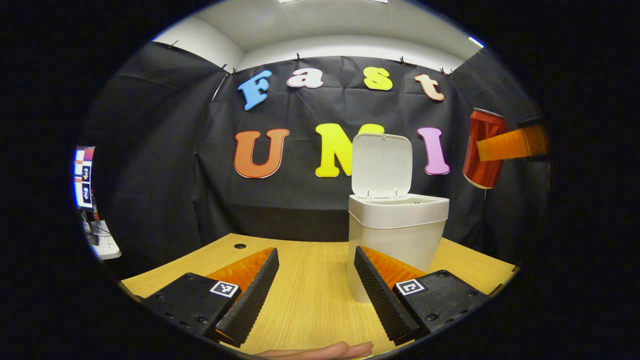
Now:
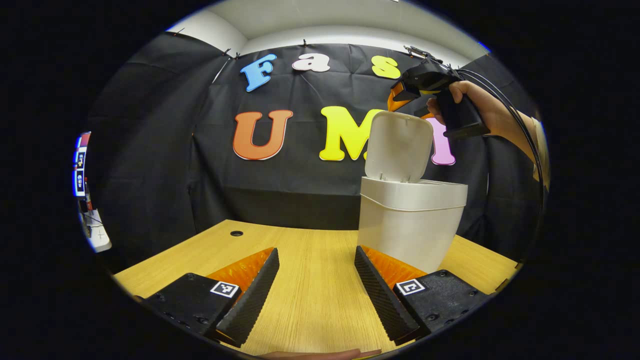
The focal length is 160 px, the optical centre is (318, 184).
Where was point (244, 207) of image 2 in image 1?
[246, 222]
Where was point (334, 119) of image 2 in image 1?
[328, 136]
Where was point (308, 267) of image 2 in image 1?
[304, 277]
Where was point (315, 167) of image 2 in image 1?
[312, 184]
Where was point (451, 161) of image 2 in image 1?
[445, 170]
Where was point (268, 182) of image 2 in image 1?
[269, 198]
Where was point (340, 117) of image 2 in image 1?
[334, 134]
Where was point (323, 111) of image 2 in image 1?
[317, 129]
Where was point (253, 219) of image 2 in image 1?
[255, 233]
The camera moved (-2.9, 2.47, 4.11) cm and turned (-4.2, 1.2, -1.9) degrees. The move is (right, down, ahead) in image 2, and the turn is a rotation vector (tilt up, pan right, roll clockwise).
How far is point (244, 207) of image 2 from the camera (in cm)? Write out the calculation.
In image 1: (246, 222)
Lens distortion: too large to triangulate
Depth ≈ 66.6 cm
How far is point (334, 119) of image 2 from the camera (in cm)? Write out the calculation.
In image 1: (328, 136)
Lens distortion: too large to triangulate
Depth ≈ 66.1 cm
